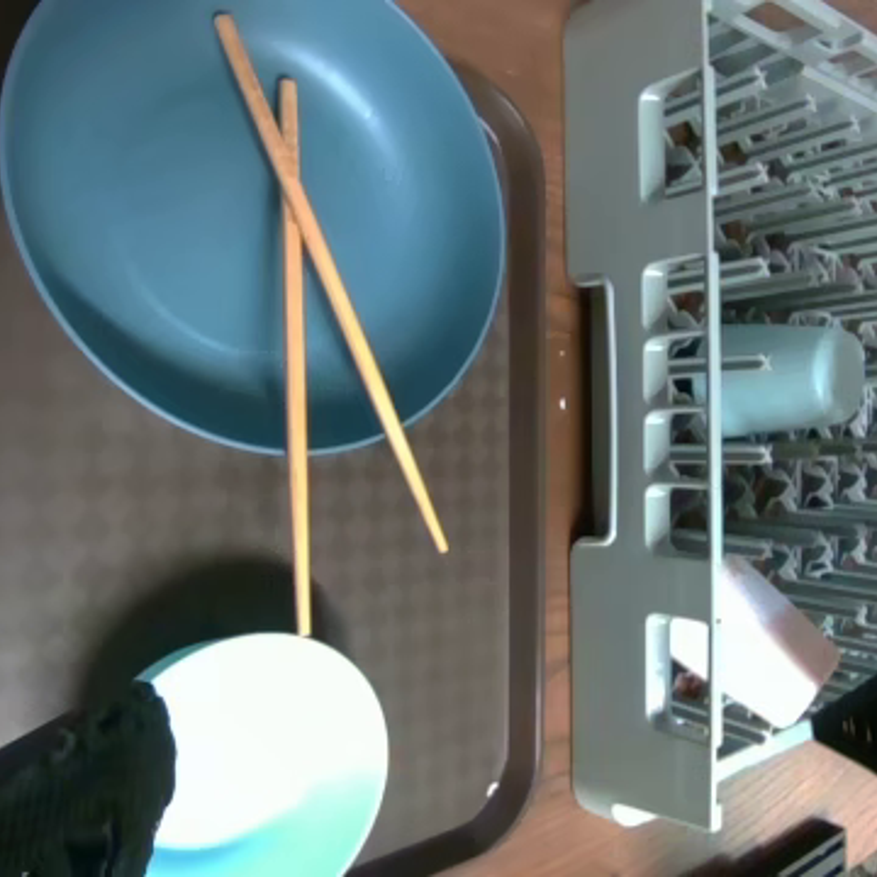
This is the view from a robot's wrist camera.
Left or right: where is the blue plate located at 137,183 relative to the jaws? Left!
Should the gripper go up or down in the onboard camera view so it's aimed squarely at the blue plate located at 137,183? Go up to aim at the blue plate located at 137,183.
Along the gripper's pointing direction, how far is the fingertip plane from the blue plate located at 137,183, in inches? Around 10.0 inches to go.
